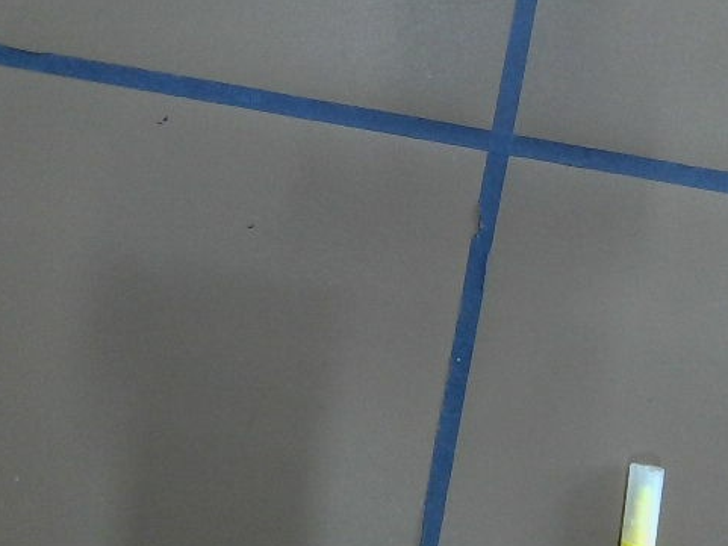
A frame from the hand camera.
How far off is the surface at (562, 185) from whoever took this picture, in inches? Close to 13.0 inches.
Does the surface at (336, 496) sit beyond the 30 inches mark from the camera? nope
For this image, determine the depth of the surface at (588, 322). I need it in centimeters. About 32.8 centimeters.
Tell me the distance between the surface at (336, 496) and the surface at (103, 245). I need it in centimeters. About 16.3 centimeters, straight-line.
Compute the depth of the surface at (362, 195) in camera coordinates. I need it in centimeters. About 33.5 centimeters.
